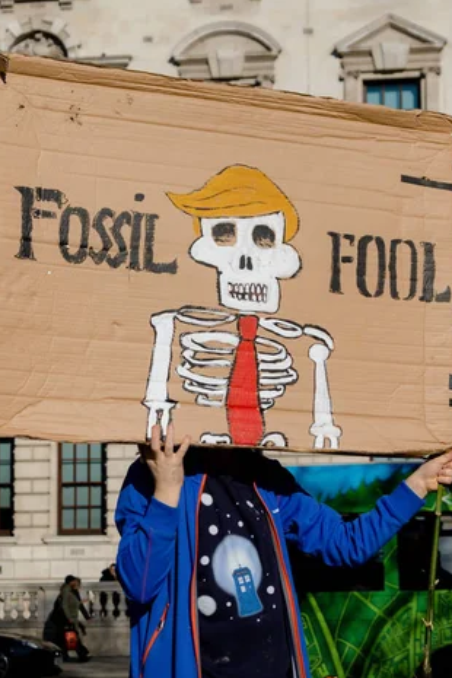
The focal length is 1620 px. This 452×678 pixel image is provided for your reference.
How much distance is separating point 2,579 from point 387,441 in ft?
95.8

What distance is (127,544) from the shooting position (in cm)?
476

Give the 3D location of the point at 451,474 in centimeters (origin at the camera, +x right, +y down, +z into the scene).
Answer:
(73, 44, 522)

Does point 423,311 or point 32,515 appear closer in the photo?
point 423,311

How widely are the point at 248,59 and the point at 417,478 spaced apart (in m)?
29.9

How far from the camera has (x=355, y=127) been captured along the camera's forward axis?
5.49 metres

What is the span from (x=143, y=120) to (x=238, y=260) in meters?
0.55

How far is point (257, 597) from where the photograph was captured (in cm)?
492

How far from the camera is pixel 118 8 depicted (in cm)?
3476

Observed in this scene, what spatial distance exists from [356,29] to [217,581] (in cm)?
3042

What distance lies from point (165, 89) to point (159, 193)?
345mm

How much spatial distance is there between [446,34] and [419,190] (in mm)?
29234

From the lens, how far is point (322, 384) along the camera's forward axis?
526 centimetres

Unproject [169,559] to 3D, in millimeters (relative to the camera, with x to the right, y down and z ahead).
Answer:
(-165, 649, 4771)

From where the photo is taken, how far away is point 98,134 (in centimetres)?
520

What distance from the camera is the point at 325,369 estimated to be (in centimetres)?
528

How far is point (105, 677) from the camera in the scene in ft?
83.4

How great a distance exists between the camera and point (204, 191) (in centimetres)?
527

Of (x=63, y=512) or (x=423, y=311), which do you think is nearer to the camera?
(x=423, y=311)

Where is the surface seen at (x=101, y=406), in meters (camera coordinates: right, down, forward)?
(-0.38, 0.21, 4.99)

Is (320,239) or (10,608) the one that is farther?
(10,608)
